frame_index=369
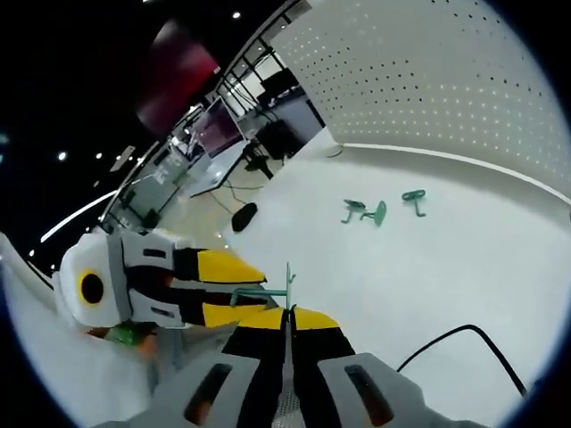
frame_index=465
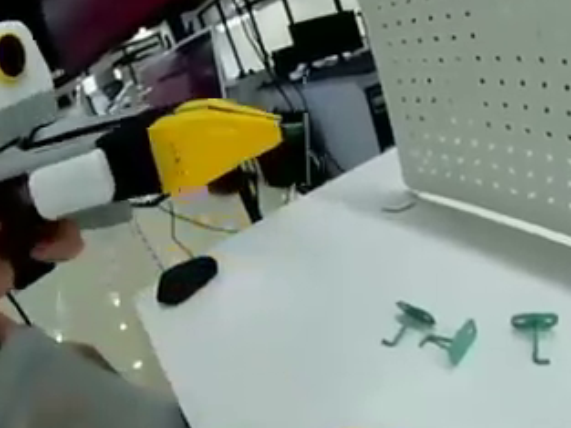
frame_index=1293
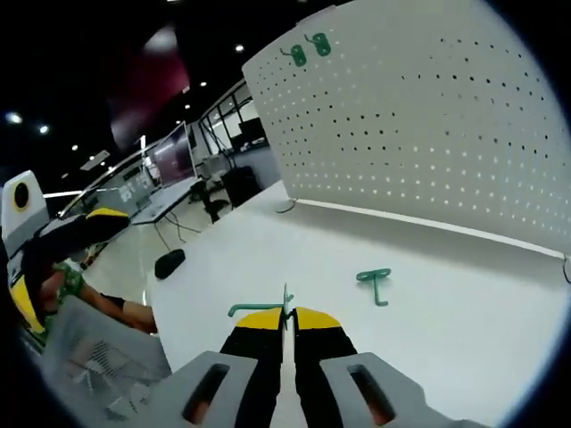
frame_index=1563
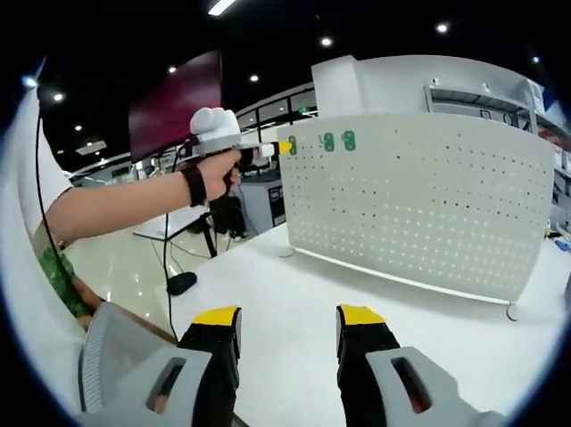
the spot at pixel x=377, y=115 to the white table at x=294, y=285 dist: 0.4 metres.
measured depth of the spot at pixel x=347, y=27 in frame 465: 2.8 metres.
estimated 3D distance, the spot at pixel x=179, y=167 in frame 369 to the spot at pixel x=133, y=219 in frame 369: 2.3 metres.
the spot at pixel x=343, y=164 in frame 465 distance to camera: 2.6 metres.
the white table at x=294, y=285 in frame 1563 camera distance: 0.4 metres.
